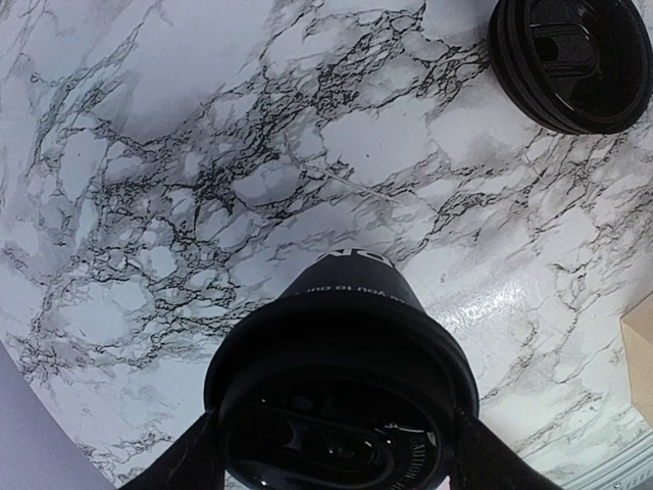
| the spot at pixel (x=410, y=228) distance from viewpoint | 18.8 cm |
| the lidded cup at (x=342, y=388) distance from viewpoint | 8.0 cm |
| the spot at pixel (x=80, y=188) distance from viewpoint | 20.0 cm |
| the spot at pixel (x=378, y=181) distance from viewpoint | 18.3 cm |
